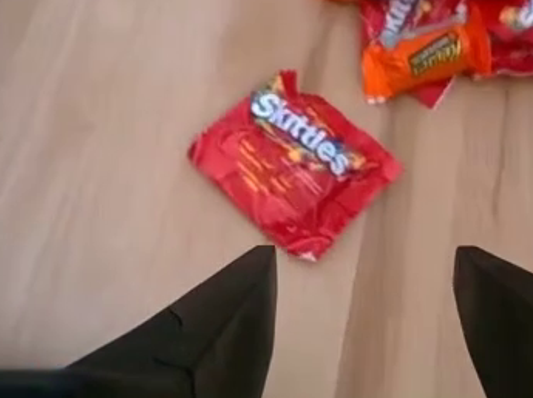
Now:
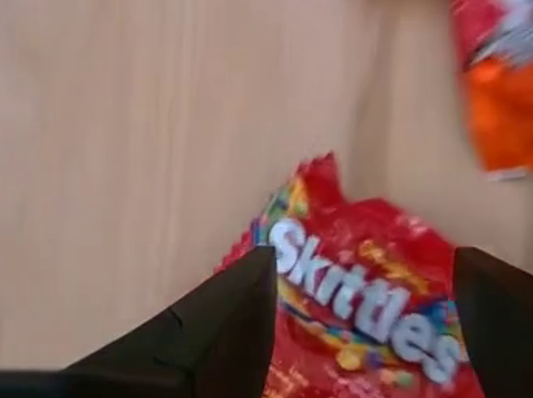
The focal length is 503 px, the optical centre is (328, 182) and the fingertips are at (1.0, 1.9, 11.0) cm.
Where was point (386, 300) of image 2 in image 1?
[315, 134]
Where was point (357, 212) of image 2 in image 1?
[305, 96]
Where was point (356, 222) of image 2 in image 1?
[305, 99]
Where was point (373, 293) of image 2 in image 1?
[310, 129]
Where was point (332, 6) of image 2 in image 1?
[304, 8]
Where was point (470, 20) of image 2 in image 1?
[370, 27]
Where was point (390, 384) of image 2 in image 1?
[312, 170]
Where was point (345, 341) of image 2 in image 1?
[293, 147]
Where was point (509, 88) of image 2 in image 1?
[382, 56]
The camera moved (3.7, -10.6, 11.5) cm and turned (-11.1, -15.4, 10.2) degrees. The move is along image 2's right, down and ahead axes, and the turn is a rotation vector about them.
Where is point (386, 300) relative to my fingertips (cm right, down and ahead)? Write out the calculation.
Match in image 1: (315, 134)
Lens distortion: small
Corrected for the turn = (315, 134) rotated by (11.1, 15.4, -10.2) degrees = (436, 20)
Disparity in y = 20 - 300 = -280 px
Pixels from centre = 20 - 182 = -162 px
Depth = (focal length * move down - pixels from centre * move ahead) / disparity = (503 * (-10.6) - (-162) * 11.5) / (-280) = (-5331.8 - (-1863)) / (-280) = -3468.8 / (-280) = 12.4 cm
Right of the camera = (x - centre x) * depth / focal length = (386 - 328) * 12.4 / 503 = 1.4 cm
Down from the camera = (y - centre y) * depth / focal length = (300 - 182) * 12.4 / 503 = 2.9 cm
From the fingertips = (right, down, depth) - fingertips = (1.4, 2.9, 12.4) - (1.0, 1.9, 11.0) = (0.4, 1.0, 1.4) cm
Between the fingers? maybe
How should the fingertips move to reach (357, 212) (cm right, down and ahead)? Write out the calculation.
Match in image 1: (305, 96)
Lens distortion: small
Corrected for the turn = (305, 96) rotated by (11.1, 15.4, -10.2) degrees = (419, -19)
Disparity in y = -19 - 212 = -231 px
Pixels from centre = -19 - 182 = -201 px
Depth = (focal length * move down - pixels from centre * move ahead) / disparity = (503 * (-10.6) - (-201) * 11.5) / (-231) = (-5331.8 - (-2311.5)) / (-231) = -3020.3 / (-231) = 13.1 cm
Right of the camera = (x - centre x) * depth / focal length = (357 - 328) * 13.1 / 503 = 0.8 cm
Down from the camera = (y - centre y) * depth / focal length = (212 - 182) * 13.1 / 503 = 0.8 cm
From the fingertips = (right, down, depth) - fingertips = (0.8, 0.8, 13.1) - (1.0, 1.9, 11.0) = (-0.2, -1.1, 2.1) cm
Between the fingers? no
